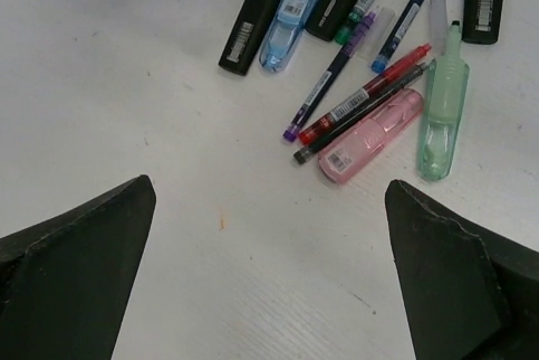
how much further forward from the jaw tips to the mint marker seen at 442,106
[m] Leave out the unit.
0.123

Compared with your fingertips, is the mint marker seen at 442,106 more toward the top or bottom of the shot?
top

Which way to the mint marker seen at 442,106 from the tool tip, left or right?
right

